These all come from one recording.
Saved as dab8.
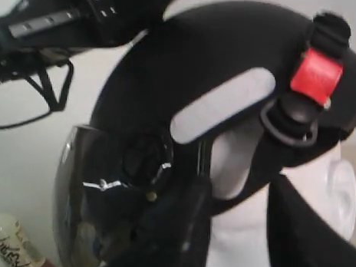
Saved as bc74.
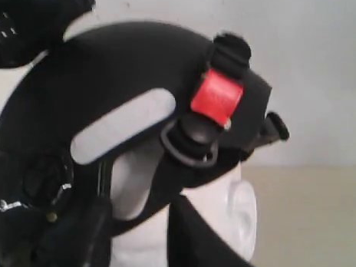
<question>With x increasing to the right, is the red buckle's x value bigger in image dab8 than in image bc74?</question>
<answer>yes</answer>
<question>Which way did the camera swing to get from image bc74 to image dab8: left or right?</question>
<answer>left</answer>
